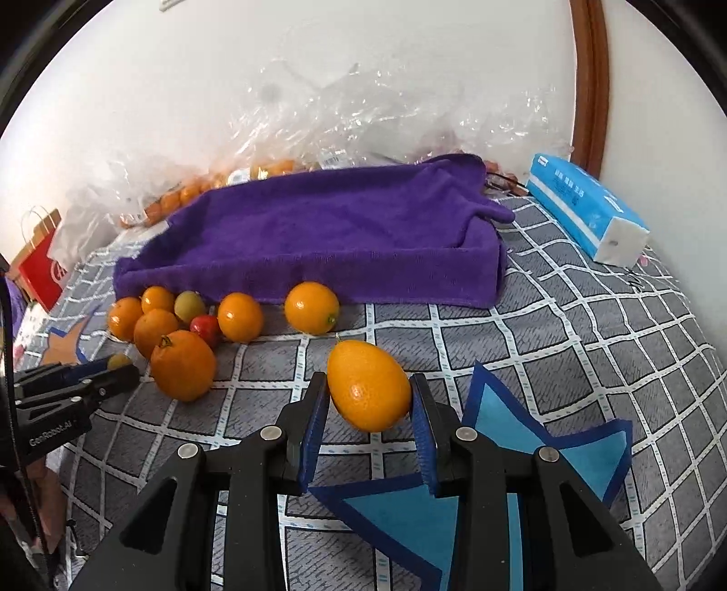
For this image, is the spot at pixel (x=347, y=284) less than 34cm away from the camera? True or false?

True.

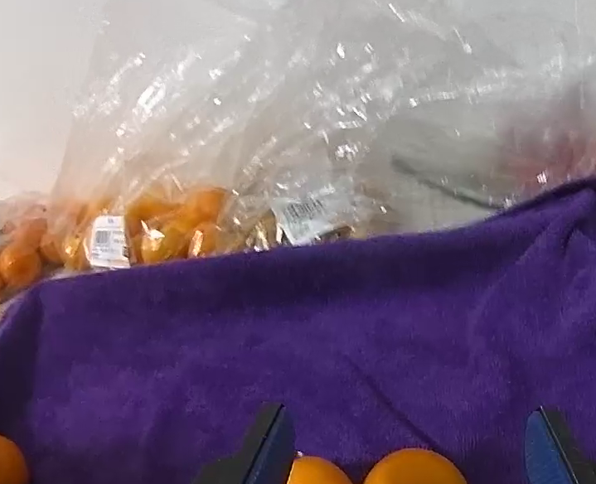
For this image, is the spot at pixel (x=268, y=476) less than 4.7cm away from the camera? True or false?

False.

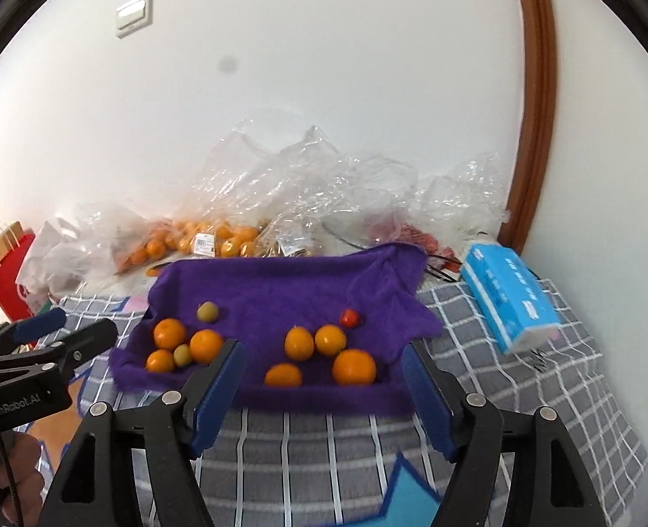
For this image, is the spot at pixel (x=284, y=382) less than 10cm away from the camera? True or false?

False.

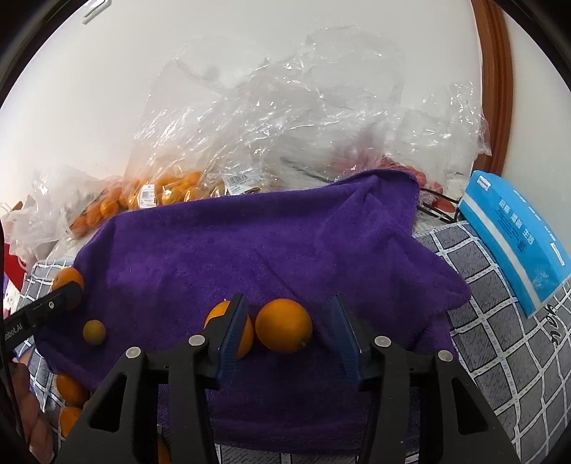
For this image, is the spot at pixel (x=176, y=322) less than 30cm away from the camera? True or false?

True.

